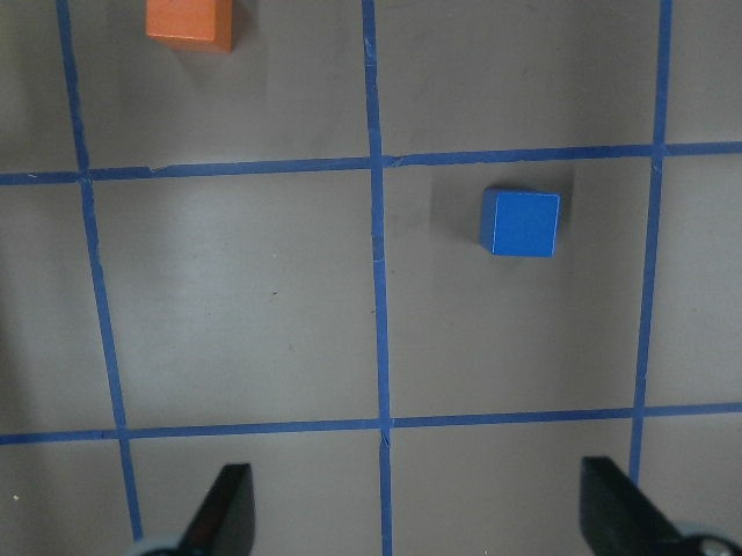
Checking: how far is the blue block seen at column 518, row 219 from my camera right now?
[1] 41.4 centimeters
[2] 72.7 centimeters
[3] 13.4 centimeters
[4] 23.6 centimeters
[1] 41.4 centimeters
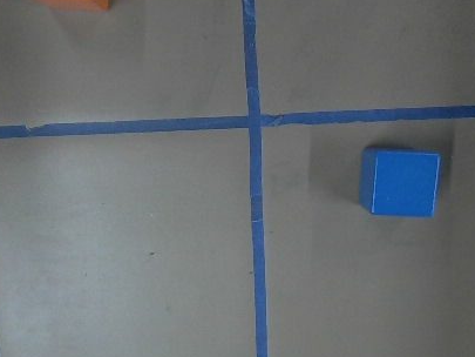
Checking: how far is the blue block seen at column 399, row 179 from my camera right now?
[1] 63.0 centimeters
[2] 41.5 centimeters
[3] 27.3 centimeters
[2] 41.5 centimeters
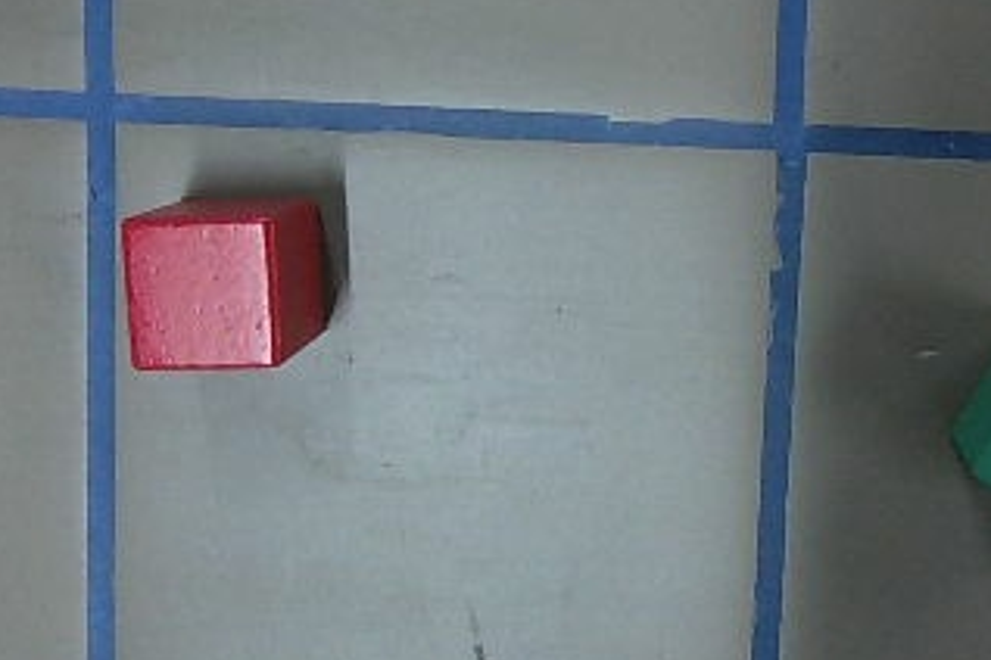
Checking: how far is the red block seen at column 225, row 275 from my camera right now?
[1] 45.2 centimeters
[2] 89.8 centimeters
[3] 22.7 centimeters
[1] 45.2 centimeters
